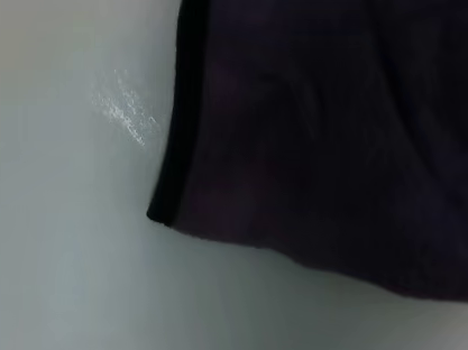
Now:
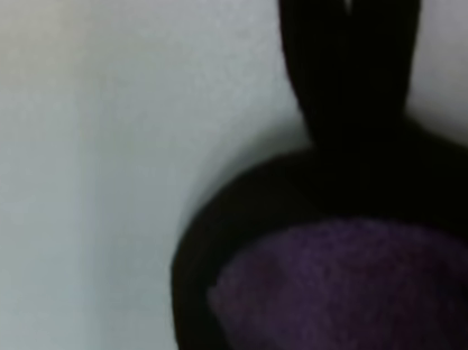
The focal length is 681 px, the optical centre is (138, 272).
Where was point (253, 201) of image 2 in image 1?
out of view
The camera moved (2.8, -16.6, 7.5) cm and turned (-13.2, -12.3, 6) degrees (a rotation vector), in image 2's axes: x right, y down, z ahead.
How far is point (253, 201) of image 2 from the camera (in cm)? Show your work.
Same point in image 1: out of view, so can't triangulate
Depth by eye ≈ 11.3 cm
